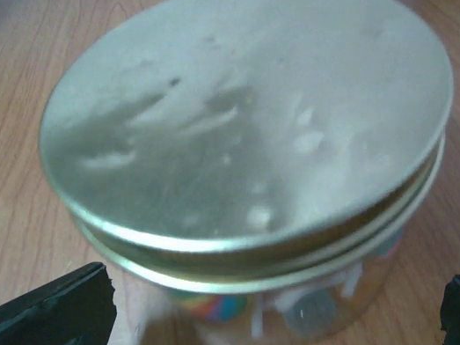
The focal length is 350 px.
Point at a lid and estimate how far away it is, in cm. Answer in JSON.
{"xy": [252, 111], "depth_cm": 6.2}
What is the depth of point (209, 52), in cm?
7.5
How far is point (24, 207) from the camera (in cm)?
14.0
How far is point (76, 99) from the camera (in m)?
0.069
